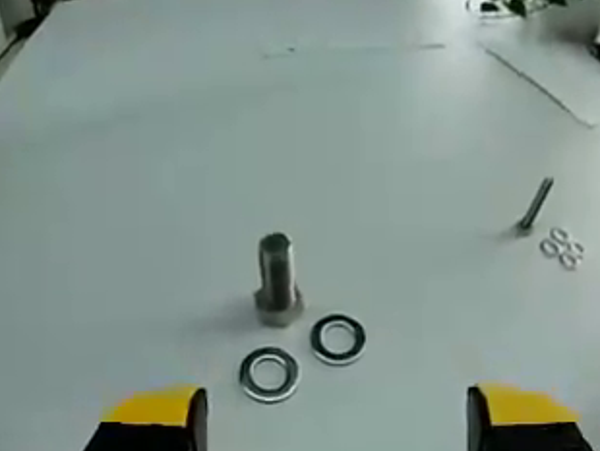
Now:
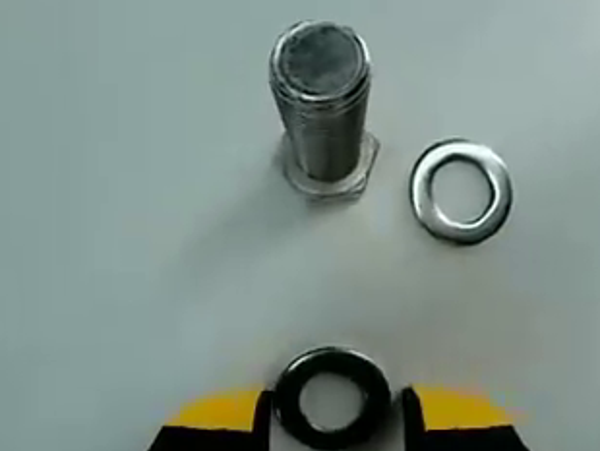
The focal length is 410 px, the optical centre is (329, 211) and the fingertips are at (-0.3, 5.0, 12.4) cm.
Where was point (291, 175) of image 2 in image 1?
[260, 305]
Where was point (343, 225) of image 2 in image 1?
[273, 335]
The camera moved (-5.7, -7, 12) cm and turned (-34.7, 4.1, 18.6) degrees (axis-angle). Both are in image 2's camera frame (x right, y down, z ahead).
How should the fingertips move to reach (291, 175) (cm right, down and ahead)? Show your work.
In image 1: (260, 305)
Lens distortion: small
Without the rotation = (260, 305) rotated by (34.7, -4.1, -18.6) degrees = (219, 75)
Parallax in y = 75 − 175 = -100 px
Pixels from centre = 75 − 211 = -136 px
Depth = (focal length × move down − pixels from centre × move ahead) ÷ parallax = (410 × (-7) − (-136) × 12) ÷ (-100) = (-2870 − (-1632)) ÷ (-100) = -1238 ÷ (-100) = 12.4 cm
Right of the camera = (x − centre x) × depth ÷ focal length = (291 − 329) × 12.4 ÷ 410 = -1.1 cm
Down from the camera = (y − centre y) × depth ÷ focal length = (175 − 211) × 12.4 ÷ 410 = -1.1 cm
From the fingertips = (right, down, depth) − fingertips = (-1.1, -1.1, 12.4) − (-0.3, 5.0, 12.4) = (-0.8, -6.1, 0.0) cm
Would the fingertips close on that exact spot? no
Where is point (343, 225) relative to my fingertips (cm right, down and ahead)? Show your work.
In image 1: (273, 335)
Lens distortion: too large to triangulate
Estimated depth ≈ 13.2 cm
Right of the camera = (x − centre x) × depth ÷ focal length = (343 − 329) × 13.2 ÷ 410 = 0.5 cm
Down from the camera = (y − centre y) × depth ÷ focal length = (225 − 211) × 13.2 ÷ 410 = 0.5 cm
From the fingertips = (right, down, depth) − fingertips = (0.5, 0.5, 13.2) − (-0.3, 5.0, 12.4) = (0.8, -4.5, 0.8) cm
Would the fingertips close on that exact spot? no
